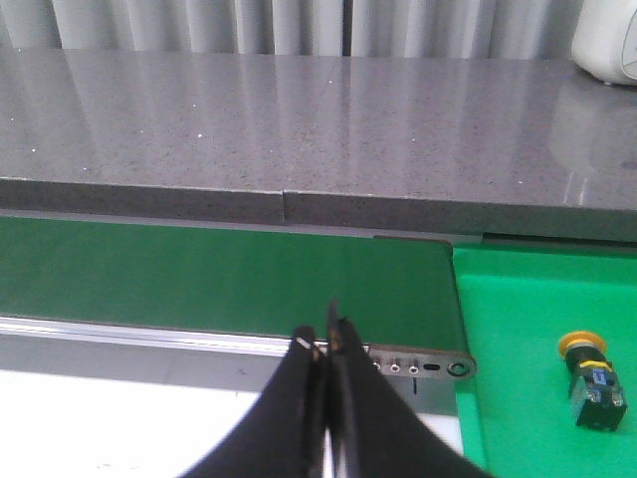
So how much further back is the spot at pixel (92, 188) than the spot at pixel (577, 375), then?
Answer:
The distance from the camera to the spot at pixel (92, 188) exceeds that to the spot at pixel (577, 375) by 0.165 m.
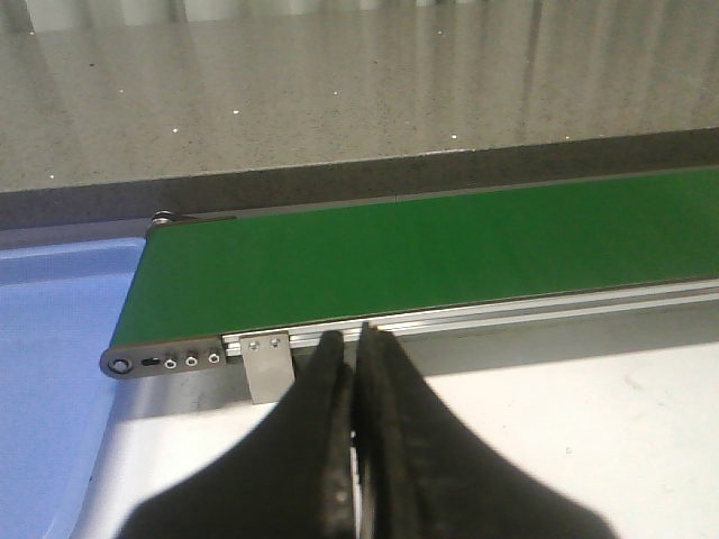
So how much further back is the spot at pixel (274, 115) than the spot at pixel (521, 505), then?
Answer:
The distance from the camera to the spot at pixel (274, 115) exceeds that to the spot at pixel (521, 505) by 0.575 m.
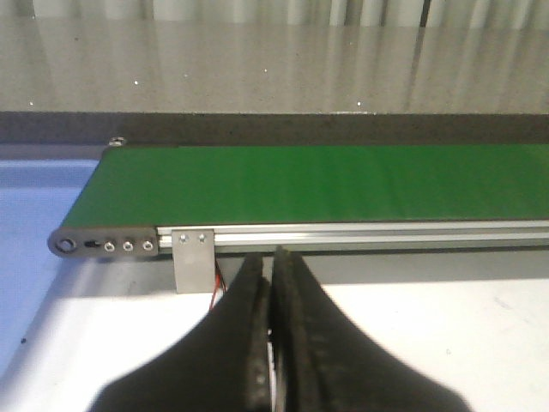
So how much further back is the spot at pixel (69, 291) than the spot at pixel (249, 299), then?
Answer:
The distance from the camera to the spot at pixel (69, 291) exceeds that to the spot at pixel (249, 299) by 0.271 m.
